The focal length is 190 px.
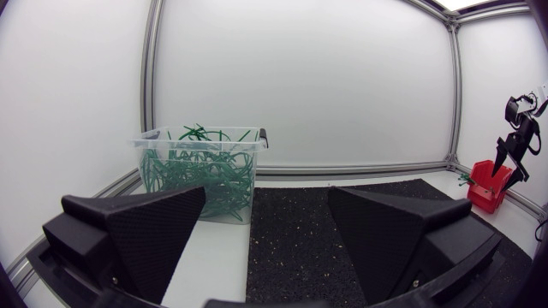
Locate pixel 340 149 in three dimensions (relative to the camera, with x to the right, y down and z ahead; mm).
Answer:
(259, 35, 642)

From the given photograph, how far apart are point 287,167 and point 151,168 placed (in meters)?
0.41

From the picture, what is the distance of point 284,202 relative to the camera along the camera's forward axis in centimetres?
44.1

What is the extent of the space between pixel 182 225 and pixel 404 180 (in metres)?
0.76

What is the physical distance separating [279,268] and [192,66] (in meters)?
0.60

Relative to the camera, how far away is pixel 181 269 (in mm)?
227

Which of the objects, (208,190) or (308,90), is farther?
(308,90)

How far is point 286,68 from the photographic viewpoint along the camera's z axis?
1.920ft

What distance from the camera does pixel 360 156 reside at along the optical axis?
65.0 cm

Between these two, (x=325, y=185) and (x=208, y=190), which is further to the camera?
(x=325, y=185)

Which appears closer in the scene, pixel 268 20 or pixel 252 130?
pixel 252 130

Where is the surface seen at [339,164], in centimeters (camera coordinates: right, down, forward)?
(26.1, 9.0, 65.1)

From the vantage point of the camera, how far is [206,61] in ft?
1.88

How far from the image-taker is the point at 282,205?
42.7 centimetres

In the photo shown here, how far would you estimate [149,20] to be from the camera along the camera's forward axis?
479 mm

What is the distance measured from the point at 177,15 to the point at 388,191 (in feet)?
2.93

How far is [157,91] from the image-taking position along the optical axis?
0.59 metres

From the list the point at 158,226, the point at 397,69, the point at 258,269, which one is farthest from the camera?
the point at 397,69

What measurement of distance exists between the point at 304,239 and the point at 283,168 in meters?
0.32

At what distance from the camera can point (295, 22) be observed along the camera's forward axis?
55.3 centimetres

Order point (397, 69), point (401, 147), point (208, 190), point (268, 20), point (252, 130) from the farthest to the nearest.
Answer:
point (401, 147)
point (397, 69)
point (268, 20)
point (252, 130)
point (208, 190)

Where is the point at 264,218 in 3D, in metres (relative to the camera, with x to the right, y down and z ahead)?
(-0.003, 0.161, 0.373)

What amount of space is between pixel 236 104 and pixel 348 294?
567mm
